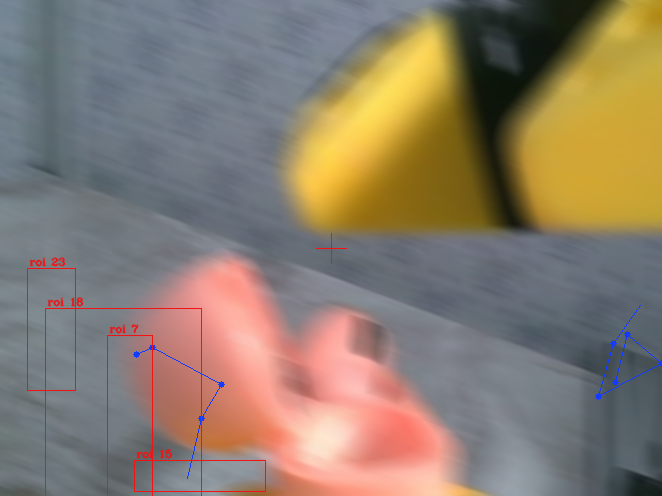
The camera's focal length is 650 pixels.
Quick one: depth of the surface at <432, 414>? Approx. 54.4 centimeters.
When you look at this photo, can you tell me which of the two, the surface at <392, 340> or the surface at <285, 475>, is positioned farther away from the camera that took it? The surface at <392, 340>.
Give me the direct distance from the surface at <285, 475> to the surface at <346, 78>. Approx. 11.7 centimeters.
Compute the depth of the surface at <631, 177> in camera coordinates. Approx. 8.4 centimeters.
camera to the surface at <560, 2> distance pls Approx. 15.6 centimeters.
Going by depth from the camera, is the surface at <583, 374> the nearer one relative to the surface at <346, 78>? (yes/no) No.
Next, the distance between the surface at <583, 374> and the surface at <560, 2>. Approx. 55.8 centimeters.
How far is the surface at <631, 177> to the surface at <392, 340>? Approx. 55.7 centimeters.
